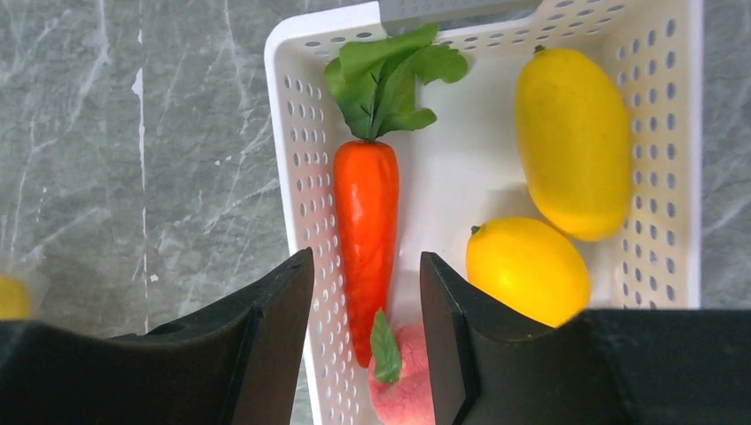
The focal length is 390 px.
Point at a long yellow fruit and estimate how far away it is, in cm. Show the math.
Position in the image: (572, 115)
Opposite edges: (569, 48), (576, 239)
Size in pixels = sqrt((576 - 569)^2 + (239 - 48)^2) = 191 px
Physical size ≈ 11.0 cm
Distance = focal length * physical size / size in pixels = 390 * 11.0 / 191 = 22.5 cm
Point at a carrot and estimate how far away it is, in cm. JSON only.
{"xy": [376, 70], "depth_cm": 22.8}
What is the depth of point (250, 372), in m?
0.078
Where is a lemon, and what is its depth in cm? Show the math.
Position in the image: (525, 263)
Opposite edges: (472, 234), (589, 299)
Size in pixels = sqrt((589 - 472)^2 + (299 - 234)^2) = 134 px
Physical size ≈ 8.0 cm
Distance = focal length * physical size / size in pixels = 390 * 8.0 / 134 = 23.3 cm
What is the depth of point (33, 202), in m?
0.345
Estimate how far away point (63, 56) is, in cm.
31.8
